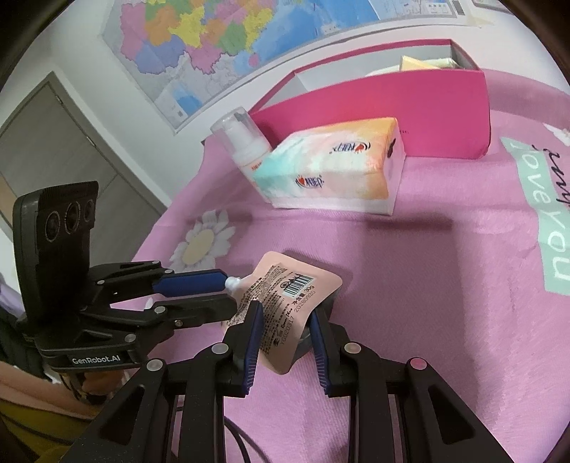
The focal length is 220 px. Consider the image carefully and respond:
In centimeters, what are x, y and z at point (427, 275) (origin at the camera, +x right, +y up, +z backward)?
(9.0, -1.6, -11.9)

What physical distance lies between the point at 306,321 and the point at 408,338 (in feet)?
0.200

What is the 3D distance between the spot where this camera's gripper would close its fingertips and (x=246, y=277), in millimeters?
50

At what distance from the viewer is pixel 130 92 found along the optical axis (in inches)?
21.23

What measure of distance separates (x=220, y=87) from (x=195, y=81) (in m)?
0.091

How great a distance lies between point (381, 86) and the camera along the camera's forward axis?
0.446 feet

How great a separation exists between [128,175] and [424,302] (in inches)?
62.53

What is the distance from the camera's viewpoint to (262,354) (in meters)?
0.118

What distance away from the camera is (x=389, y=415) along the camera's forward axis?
0.044 meters

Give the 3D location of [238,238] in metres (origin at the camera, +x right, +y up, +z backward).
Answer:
(-0.055, 0.015, -0.250)

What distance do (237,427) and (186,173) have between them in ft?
3.447

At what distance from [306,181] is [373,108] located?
0.100m

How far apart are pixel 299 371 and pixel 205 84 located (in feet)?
2.128

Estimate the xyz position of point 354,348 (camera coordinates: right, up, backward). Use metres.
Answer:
(0.026, -0.038, -0.076)

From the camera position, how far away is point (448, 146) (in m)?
0.150

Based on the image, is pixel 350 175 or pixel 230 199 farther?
pixel 230 199

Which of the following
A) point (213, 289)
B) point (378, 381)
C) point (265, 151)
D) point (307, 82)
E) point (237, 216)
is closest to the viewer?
point (378, 381)

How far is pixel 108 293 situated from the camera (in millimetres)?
132

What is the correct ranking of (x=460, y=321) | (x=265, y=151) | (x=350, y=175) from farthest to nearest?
(x=265, y=151), (x=350, y=175), (x=460, y=321)

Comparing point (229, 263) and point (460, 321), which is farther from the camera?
point (229, 263)

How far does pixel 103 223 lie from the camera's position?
39.71 inches

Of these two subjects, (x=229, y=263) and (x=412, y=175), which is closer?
(x=412, y=175)

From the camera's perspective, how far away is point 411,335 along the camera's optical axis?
0.105m

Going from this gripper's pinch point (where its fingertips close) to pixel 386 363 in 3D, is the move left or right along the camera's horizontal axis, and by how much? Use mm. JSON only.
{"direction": "right", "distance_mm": 37}

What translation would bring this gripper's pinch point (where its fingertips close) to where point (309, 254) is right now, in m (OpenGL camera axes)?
(0.018, 0.034, -0.052)

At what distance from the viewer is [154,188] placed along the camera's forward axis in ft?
4.143

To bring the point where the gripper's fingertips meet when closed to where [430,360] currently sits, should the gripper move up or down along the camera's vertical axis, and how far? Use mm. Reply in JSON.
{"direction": "down", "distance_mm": 24}
